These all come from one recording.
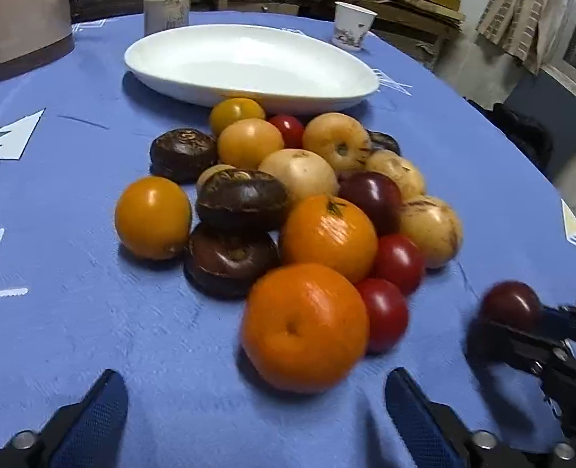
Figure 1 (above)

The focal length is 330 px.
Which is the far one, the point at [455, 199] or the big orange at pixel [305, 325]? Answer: The point at [455, 199]
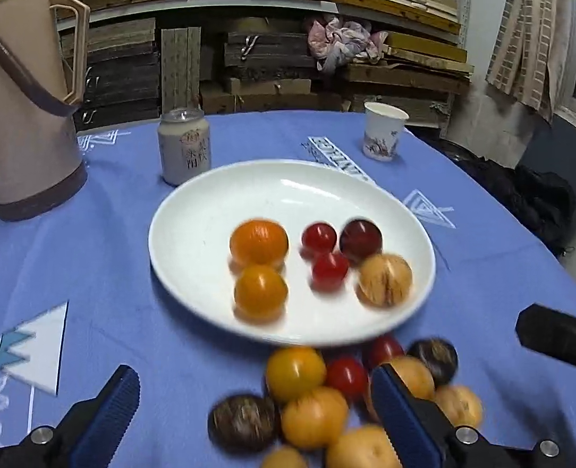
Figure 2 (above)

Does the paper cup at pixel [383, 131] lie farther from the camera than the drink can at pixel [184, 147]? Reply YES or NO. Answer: YES
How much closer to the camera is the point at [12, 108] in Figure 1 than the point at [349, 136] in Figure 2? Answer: 35.6 centimeters
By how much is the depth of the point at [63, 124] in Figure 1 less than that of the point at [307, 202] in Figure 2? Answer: 15.3 centimeters
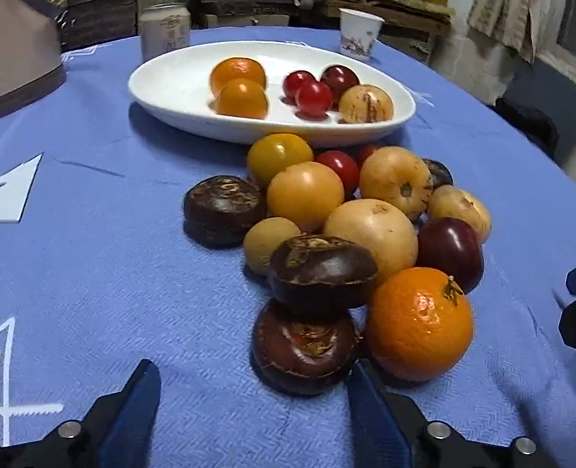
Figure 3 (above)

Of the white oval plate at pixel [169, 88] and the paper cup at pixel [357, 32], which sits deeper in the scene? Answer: The paper cup
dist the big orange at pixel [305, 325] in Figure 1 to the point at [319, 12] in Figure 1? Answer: 159.9 centimeters
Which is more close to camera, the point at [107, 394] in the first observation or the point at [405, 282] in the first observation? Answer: The point at [107, 394] in the first observation
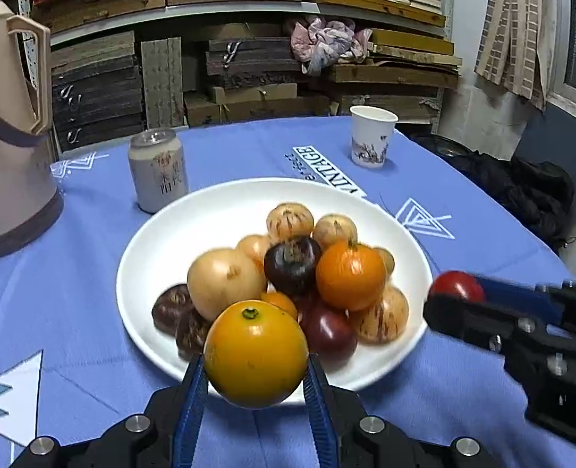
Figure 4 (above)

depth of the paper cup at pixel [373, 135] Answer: 45.6 centimeters
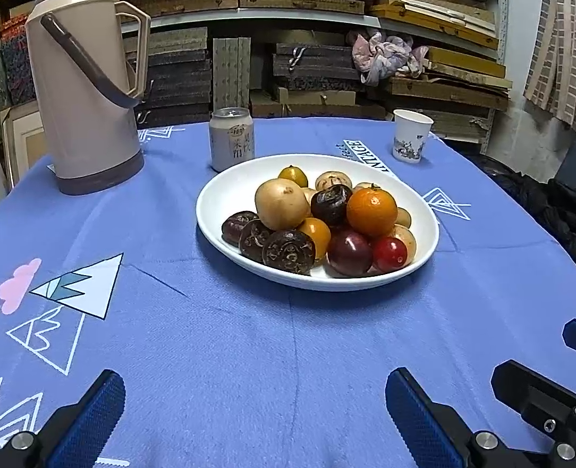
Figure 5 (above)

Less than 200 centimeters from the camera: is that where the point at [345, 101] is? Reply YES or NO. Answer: YES
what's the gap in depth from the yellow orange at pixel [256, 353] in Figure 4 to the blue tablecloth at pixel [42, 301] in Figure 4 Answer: 15.1 centimeters
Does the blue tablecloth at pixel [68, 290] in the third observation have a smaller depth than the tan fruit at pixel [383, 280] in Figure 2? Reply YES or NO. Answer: YES
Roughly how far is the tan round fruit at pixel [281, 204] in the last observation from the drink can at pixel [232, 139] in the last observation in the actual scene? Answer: 21.8 centimeters
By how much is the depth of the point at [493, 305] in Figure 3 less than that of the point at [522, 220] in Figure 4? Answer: 75.4 centimeters
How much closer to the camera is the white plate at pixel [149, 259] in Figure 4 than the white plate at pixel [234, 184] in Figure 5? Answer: 12.5 centimeters
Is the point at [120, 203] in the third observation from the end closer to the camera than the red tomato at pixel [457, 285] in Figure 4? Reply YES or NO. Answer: NO
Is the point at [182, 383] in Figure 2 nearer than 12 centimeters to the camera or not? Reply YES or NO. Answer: NO
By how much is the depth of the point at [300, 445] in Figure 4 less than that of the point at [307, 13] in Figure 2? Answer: 106.3 centimeters
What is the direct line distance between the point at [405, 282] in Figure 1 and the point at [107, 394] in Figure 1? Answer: 13.5 centimeters
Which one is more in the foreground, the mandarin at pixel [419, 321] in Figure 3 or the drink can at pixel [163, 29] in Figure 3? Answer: The mandarin
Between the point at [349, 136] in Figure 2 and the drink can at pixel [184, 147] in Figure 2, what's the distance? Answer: 33.7 centimeters
